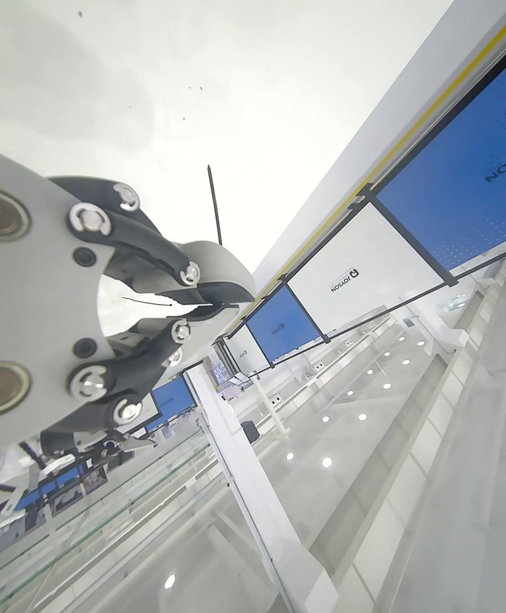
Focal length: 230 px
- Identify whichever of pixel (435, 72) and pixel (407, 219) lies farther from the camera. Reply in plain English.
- Pixel (407, 219).
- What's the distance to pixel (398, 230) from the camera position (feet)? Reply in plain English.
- Looks like 5 feet.
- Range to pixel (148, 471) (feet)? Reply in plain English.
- That's 13 feet.
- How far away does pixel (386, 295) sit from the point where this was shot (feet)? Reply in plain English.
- The camera is 6 feet from pixel (386, 295).
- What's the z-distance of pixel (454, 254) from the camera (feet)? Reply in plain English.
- Around 5 feet.
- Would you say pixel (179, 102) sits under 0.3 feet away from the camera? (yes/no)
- no
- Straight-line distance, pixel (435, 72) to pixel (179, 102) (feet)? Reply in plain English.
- Close to 6 feet.
